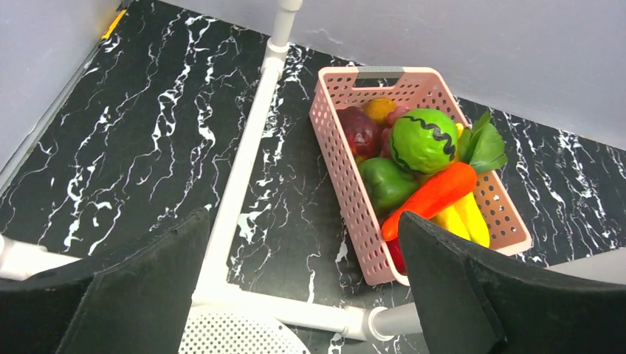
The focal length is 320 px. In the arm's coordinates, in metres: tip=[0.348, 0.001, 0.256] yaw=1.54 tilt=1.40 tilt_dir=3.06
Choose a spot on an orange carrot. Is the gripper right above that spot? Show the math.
Orange carrot: at (449, 186)
Going straight down, the gripper lands at: (247, 295)
Gap right in the picture ≈ 0.218 m
Gap up in the picture ≈ 0.121 m
Picture right, in the arm's axes = (cos(yaw), sin(yaw)) = (cos(1.54), sin(1.54)) = (0.031, 1.000)
Picture up, in the arm's axes = (-sin(yaw), cos(yaw)) = (-1.000, 0.031)
Move = gap right · picture right + gap up · picture up = 0.218 · (0.031, 1.000) + 0.121 · (-1.000, 0.031) = (-0.114, 0.222) m
Goal = tip + move = (0.348, 0.001) + (-0.114, 0.222) = (0.234, 0.223) m
Length of the move = √((-0.114)² + 0.222²) = 0.250 m
Lined up (within 0.02 m)? 0.250 ≥ 0.02, so no
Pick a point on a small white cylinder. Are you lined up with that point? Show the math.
Small white cylinder: at (396, 321)
Going straight down, the gripper lands at: (247, 295)
Gap right in the picture ≈ 0.132 m
Gap up in the picture ≈ -0.028 m
Picture right, in the arm's axes = (cos(yaw), sin(yaw)) = (cos(1.54), sin(1.54)) = (0.031, 1.000)
Picture up, in the arm's axes = (-sin(yaw), cos(yaw)) = (-1.000, 0.031)
Move = gap right · picture right + gap up · picture up = 0.132 · (0.031, 1.000) + (-0.028) · (-1.000, 0.031) = (0.032, 0.131) m
Goal = tip + move = (0.348, 0.001) + (0.032, 0.131) = (0.380, 0.132) m
Length of the move = √(0.032² + 0.131²) = 0.135 m
Lined up (within 0.02 m)? 0.135 ≥ 0.02, so no
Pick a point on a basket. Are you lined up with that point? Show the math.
Basket: at (420, 90)
Going straight down, the gripper lands at: (247, 295)
Gap right in the picture ≈ 0.246 m
Gap up in the picture ≈ 0.323 m
Picture right, in the arm's axes = (cos(yaw), sin(yaw)) = (cos(1.54), sin(1.54)) = (0.031, 1.000)
Picture up, in the arm's axes = (-sin(yaw), cos(yaw)) = (-1.000, 0.031)
Move = gap right · picture right + gap up · picture up = 0.246 · (0.031, 1.000) + 0.323 · (-1.000, 0.031) = (-0.315, 0.256) m
Goal = tip + move = (0.348, 0.001) + (-0.315, 0.256) = (0.033, 0.257) m
Length of the move = √((-0.315)² + 0.256²) = 0.406 m
Lined up (within 0.02 m)? 0.406 ≥ 0.02, so no
